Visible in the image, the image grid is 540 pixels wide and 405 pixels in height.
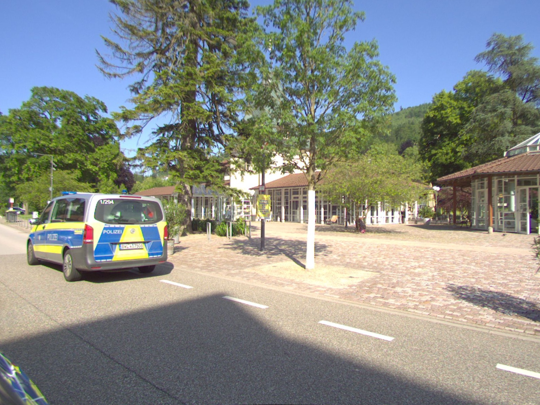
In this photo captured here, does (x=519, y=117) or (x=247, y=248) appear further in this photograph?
(x=519, y=117)

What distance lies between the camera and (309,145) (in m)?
8.39

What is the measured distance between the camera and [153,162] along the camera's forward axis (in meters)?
16.2

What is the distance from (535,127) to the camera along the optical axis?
32.0m

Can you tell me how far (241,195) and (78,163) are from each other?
4251 centimetres

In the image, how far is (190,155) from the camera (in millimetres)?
17444

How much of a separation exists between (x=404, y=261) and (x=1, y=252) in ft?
45.3

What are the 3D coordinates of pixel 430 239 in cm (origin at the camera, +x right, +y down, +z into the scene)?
(774, 173, 1605)

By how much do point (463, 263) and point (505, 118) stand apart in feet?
100

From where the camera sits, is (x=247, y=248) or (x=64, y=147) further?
(x=64, y=147)

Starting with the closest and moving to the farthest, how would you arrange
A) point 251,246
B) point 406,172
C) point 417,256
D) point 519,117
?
1. point 417,256
2. point 251,246
3. point 406,172
4. point 519,117

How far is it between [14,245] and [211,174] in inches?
363

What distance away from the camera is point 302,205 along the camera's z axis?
100ft

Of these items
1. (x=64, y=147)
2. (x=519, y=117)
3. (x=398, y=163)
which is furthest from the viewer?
(x=64, y=147)

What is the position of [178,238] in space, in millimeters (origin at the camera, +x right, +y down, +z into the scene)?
(-1987, 754, 7365)

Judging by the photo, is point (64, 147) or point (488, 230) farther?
point (64, 147)

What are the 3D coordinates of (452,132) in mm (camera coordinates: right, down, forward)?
(27979, -10522, 51092)

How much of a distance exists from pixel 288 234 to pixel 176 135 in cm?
792

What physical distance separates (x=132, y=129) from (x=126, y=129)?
3.86 meters

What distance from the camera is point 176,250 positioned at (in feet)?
23.9

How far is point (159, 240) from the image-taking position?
7.13 metres

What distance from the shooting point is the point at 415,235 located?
19.2 meters

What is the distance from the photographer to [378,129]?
29.2 ft
